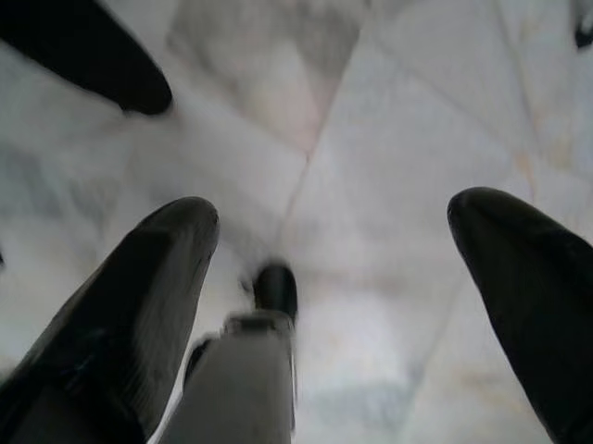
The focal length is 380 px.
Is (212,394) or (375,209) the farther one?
(375,209)

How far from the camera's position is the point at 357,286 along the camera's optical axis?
0.639 metres

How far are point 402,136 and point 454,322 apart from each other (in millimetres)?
332

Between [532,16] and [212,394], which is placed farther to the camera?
[532,16]

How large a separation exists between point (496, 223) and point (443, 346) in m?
0.637

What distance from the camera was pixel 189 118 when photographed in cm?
63.9

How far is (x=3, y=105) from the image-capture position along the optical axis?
0.678 meters

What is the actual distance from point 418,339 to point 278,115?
0.453 meters

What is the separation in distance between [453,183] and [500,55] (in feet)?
0.769

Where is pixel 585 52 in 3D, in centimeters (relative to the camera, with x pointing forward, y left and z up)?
(63.8, -49.3, 28.4)

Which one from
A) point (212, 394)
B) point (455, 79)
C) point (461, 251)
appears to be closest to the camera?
point (212, 394)

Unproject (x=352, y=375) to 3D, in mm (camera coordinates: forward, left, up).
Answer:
(644, -96, -272)

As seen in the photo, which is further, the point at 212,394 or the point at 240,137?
the point at 240,137

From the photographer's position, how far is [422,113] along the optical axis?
25.04 inches

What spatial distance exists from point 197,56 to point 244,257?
35.3 centimetres

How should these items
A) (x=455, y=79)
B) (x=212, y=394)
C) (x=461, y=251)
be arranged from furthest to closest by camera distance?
(x=455, y=79) > (x=461, y=251) > (x=212, y=394)

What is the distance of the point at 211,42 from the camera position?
637 mm

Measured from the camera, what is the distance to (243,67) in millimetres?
637

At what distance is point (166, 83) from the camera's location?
21.09 inches

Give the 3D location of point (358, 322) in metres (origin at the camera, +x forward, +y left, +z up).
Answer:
(0.640, -0.105, -0.179)

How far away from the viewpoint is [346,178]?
63.7 centimetres

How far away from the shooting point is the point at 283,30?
0.636 meters

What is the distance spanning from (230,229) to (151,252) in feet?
1.887
